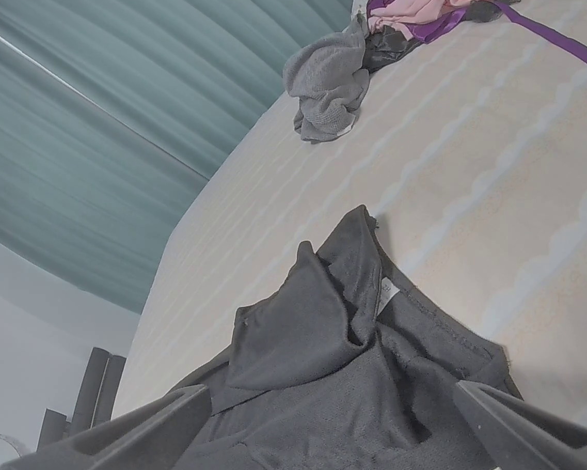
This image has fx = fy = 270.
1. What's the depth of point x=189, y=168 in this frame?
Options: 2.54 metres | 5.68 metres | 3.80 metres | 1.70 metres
1.70 metres
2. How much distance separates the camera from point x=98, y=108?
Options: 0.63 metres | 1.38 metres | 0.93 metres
1.38 metres
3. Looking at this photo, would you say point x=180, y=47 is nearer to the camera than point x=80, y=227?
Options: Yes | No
Yes
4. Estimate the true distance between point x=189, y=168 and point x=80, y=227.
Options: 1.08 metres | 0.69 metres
1.08 metres
